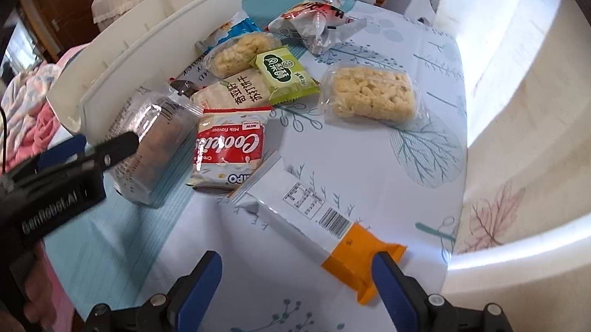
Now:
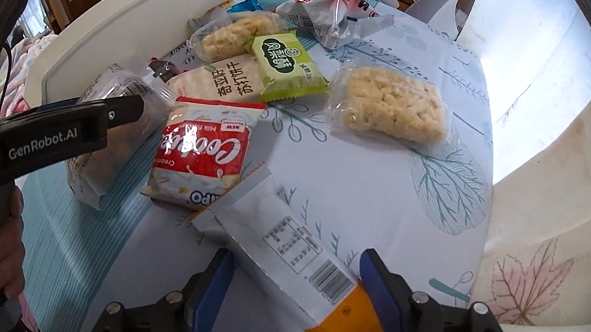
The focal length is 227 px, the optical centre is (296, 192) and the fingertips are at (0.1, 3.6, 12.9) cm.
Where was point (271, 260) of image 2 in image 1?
[291, 212]
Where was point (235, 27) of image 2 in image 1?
[239, 48]
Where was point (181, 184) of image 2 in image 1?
[220, 171]
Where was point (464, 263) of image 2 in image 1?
[445, 210]
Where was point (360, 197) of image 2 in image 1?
[352, 166]
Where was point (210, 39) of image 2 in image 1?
[221, 60]
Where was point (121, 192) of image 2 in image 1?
[166, 186]
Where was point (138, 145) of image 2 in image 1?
[175, 150]
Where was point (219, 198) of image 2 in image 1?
[248, 178]
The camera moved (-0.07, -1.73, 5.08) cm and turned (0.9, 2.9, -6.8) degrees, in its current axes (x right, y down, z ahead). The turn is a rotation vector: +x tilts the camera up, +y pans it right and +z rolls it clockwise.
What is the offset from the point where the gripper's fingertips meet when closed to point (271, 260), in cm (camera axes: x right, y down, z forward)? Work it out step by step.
Match in image 1: (291, 212)
Lens distortion: small
Without the rotation = (291, 212) rotated by (-0.9, -2.9, 6.8) degrees = (277, 214)
Shift in y = 214 − 260 = -46 px
Pixels from centre = 214 − 192 = 22 px
Depth = (focal length × move down − pixels from centre × move ahead) ÷ shift = (227 × (-1.73) − 22 × 5.08) ÷ (-46) = (-392.71 − 111.76) ÷ (-46) = -504.47 ÷ (-46) = 11.0 cm
Right of the camera = (x − centre x) × depth ÷ focal length = (271 − 296) × 11.0 ÷ 227 = -1.2 cm
Down from the camera = (y − centre y) × depth ÷ focal length = (260 − 192) × 11.0 ÷ 227 = 3.3 cm
From the fingertips = (right, down, depth) − fingertips = (-1.2, 3.3, 11.0) − (0.1, 3.6, 12.9) = (-1.3, -0.3, -1.9) cm
Between the fingers? yes
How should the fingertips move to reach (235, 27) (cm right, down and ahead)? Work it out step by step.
Match in image 1: (239, 48)
Lens distortion: too large to triangulate
Depth by eye ≈ 15.0 cm
Right of the camera ≈ -5.2 cm
Down from the camera ≈ -14.0 cm
From the fingertips = (right, down, depth) − fingertips = (-5.2, -14.0, 15.0) − (0.1, 3.6, 12.9) = (-5.3, -17.6, 2.1) cm
Between the fingers? no
